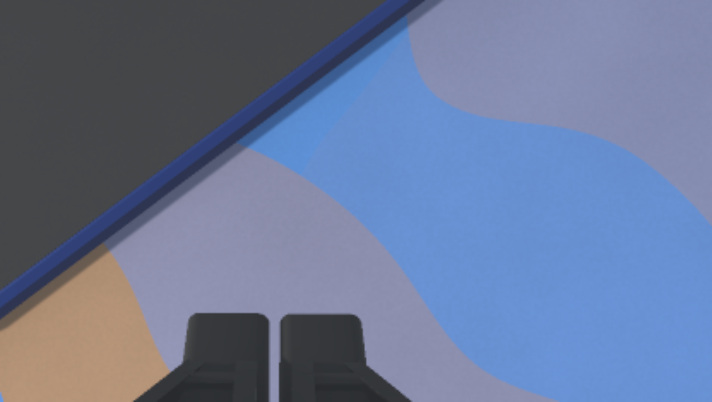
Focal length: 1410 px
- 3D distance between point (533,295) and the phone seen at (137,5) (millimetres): 86
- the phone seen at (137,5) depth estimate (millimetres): 251
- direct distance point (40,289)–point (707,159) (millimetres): 118
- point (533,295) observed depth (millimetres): 240
